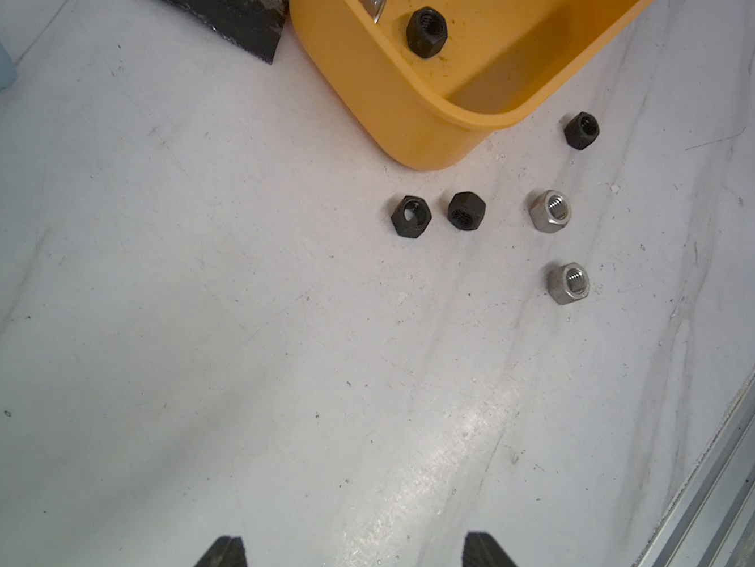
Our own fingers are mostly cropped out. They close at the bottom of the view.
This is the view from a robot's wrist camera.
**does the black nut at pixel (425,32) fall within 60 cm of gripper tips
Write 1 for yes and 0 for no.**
1

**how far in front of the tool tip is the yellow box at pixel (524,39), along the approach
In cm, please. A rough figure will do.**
28

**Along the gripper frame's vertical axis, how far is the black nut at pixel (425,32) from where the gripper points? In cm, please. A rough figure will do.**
14 up

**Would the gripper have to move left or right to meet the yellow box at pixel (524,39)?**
right

